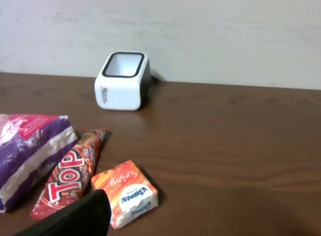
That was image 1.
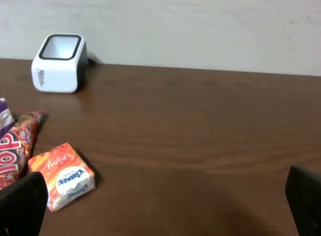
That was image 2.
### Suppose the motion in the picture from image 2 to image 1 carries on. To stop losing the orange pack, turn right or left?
right

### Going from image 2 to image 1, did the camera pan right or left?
left

